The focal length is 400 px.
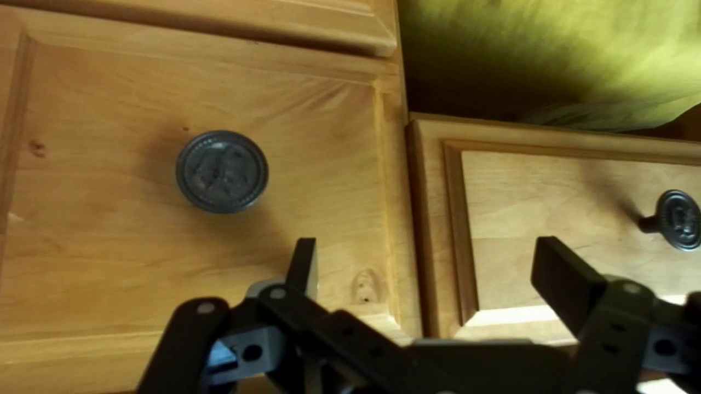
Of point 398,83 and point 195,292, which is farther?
point 398,83

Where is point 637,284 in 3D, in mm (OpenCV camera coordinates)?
(83, 25, 117)

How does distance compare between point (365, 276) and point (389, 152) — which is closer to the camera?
point (365, 276)

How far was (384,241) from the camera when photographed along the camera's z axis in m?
0.177

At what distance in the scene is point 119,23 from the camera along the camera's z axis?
17.0cm

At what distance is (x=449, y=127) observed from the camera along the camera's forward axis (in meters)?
0.201

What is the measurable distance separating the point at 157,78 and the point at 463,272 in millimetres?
154

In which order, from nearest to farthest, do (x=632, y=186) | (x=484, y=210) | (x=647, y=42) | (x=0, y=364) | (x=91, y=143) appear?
(x=0, y=364)
(x=91, y=143)
(x=484, y=210)
(x=632, y=186)
(x=647, y=42)

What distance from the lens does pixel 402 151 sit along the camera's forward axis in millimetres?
197

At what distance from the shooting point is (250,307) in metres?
0.116

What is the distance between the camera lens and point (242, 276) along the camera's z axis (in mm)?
154

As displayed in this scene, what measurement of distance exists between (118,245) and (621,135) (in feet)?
0.866

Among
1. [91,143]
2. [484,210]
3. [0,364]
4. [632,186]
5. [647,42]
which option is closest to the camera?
[0,364]

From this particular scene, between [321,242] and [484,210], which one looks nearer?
[321,242]

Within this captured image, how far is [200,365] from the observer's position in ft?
0.283

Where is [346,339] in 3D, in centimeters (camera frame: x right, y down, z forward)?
(-0.2, 3.1, 8.8)

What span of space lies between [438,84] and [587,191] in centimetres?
17.4

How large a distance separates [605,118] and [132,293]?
0.380 meters

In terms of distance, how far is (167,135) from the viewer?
15.8cm

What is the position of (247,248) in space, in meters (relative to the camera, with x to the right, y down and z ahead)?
(-0.041, 0.019, 0.157)

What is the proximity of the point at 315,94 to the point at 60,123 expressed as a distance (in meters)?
0.099

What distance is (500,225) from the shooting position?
18.9cm

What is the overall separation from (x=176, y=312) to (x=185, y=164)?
0.055 metres
